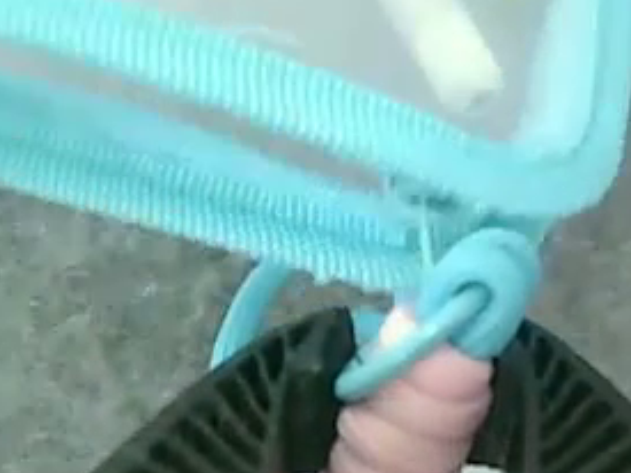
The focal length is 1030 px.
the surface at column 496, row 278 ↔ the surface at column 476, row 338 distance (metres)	0.008
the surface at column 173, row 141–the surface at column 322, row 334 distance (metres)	0.035
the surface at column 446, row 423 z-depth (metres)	0.118
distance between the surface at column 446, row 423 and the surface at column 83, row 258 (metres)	0.184
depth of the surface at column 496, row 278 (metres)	0.112
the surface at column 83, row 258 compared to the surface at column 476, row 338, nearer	surface at column 476, row 338
